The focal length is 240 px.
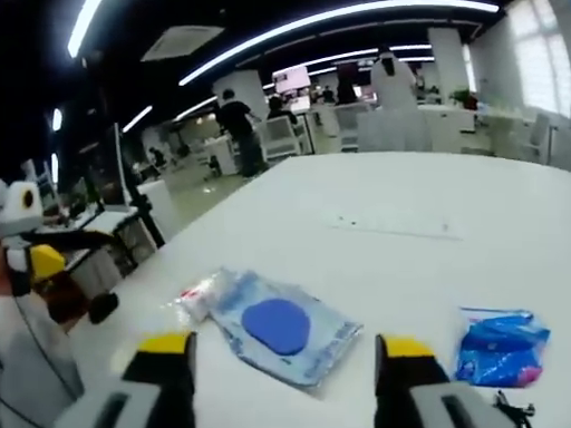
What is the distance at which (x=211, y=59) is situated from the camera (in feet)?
12.92

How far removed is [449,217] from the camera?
0.41 meters

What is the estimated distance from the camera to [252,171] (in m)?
3.80

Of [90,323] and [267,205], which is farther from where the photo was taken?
[267,205]

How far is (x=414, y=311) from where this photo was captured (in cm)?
25.5

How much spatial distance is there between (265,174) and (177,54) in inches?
128.36

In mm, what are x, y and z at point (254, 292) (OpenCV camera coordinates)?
(-48, 123, 350)

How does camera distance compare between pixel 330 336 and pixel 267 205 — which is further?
pixel 267 205

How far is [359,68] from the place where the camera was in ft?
8.61

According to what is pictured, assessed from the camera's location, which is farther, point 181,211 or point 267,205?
point 181,211

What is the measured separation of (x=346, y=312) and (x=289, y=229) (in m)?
0.27

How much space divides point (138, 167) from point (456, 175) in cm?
611.0

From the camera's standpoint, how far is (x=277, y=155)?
2993mm

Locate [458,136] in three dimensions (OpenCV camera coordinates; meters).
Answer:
(2.101, -0.999, 2.169)

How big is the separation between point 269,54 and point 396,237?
599.0cm

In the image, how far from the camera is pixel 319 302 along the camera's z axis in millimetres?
302

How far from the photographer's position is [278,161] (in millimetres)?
3033
